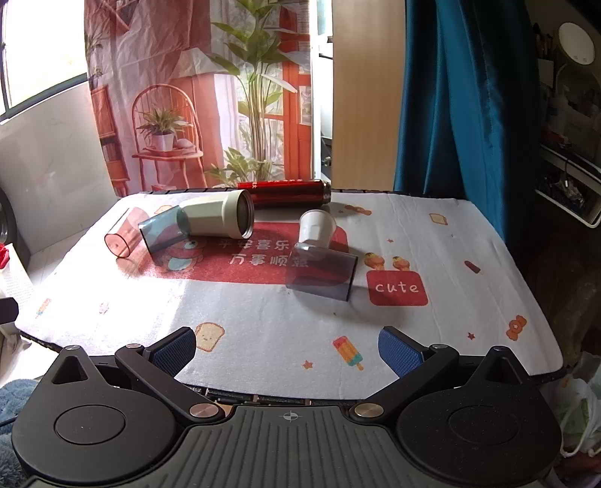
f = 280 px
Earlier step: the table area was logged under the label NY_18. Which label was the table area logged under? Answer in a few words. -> NY_18
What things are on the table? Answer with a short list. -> Cups, a red cylinder and a printed tablecloth
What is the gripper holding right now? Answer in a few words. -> Nothing
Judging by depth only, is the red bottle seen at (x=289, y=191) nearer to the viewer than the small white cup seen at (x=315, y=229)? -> No
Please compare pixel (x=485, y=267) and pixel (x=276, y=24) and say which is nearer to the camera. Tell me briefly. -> That's pixel (x=485, y=267).
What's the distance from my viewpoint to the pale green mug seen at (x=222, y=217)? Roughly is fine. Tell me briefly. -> 47 centimetres.
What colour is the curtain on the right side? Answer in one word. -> Blue
